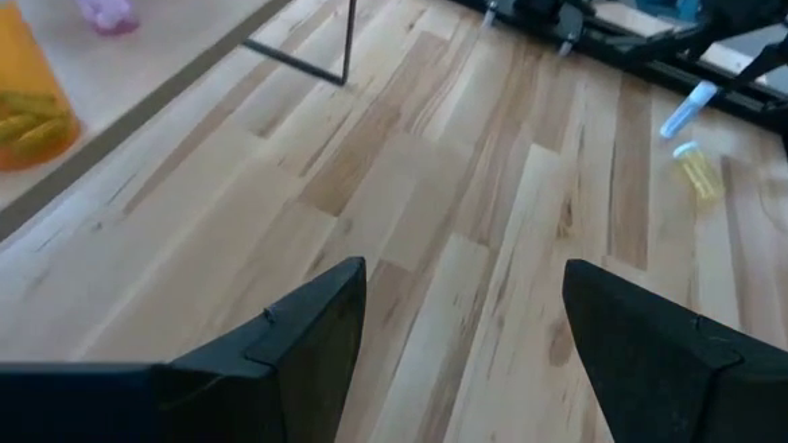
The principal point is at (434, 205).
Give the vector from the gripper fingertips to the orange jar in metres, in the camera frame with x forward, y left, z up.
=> (0.051, 0.156, 0.048)
